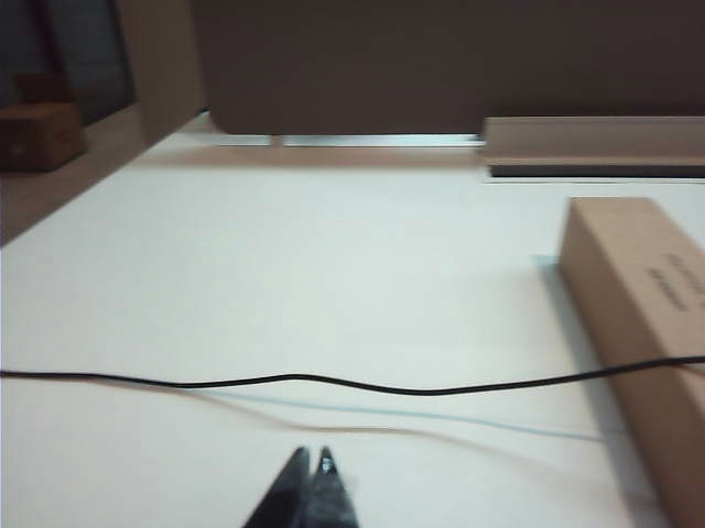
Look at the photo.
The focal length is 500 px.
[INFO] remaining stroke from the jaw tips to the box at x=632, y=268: 21.5 cm
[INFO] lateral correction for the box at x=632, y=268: right
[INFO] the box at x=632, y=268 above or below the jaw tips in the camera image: above
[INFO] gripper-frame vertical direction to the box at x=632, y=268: down
